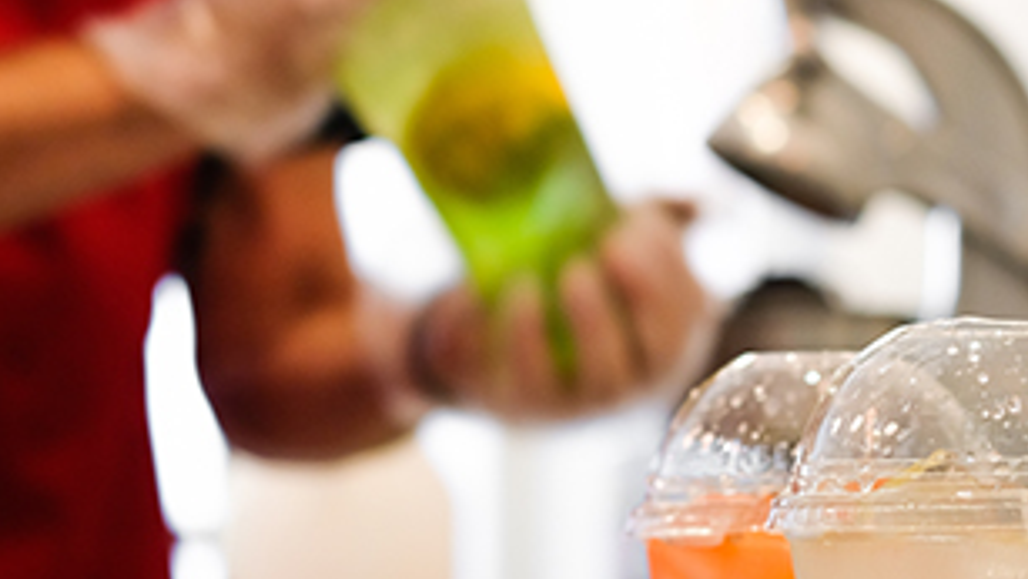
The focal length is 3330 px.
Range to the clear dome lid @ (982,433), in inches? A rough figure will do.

33 inches

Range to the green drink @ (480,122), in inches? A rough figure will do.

53 inches

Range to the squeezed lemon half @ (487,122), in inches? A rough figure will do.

53 inches

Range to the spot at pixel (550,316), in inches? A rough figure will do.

63 inches

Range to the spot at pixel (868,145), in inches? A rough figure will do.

60 inches

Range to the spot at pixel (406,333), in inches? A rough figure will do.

69 inches

